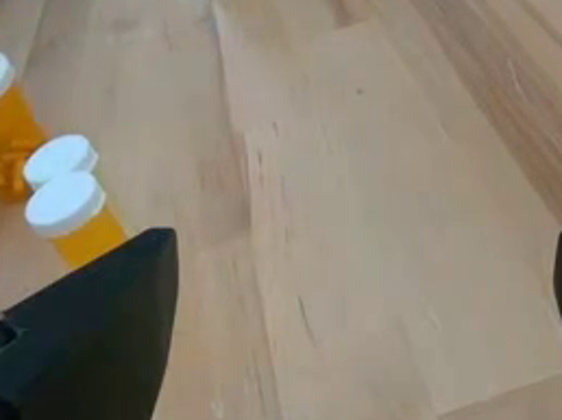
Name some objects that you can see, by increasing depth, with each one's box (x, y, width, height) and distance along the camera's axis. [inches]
pale yellow bottle: [24, 172, 102, 96]; 9.4 in
pale yellow bottle: [24, 135, 74, 57]; 10.3 in

